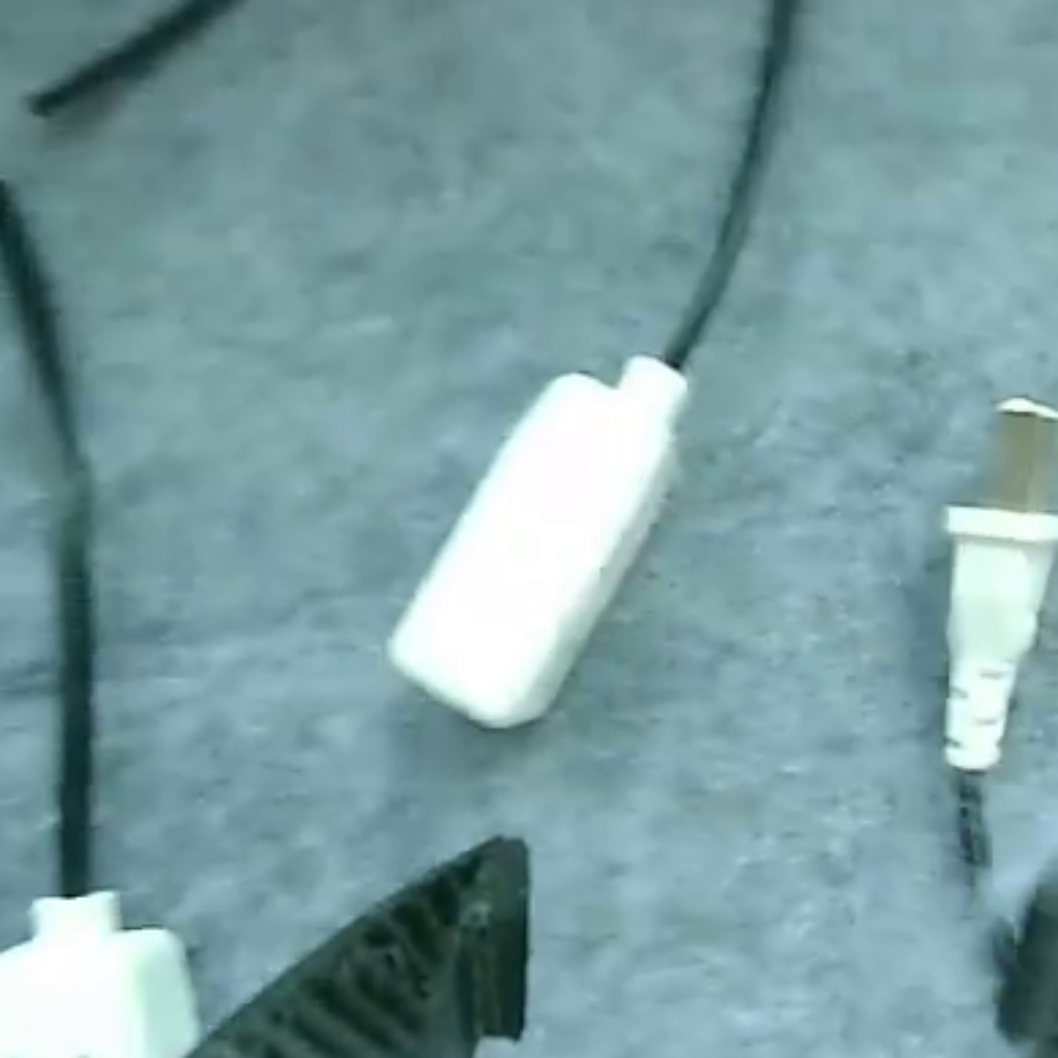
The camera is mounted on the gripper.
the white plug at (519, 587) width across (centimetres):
2.5
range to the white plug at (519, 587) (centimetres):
17.8
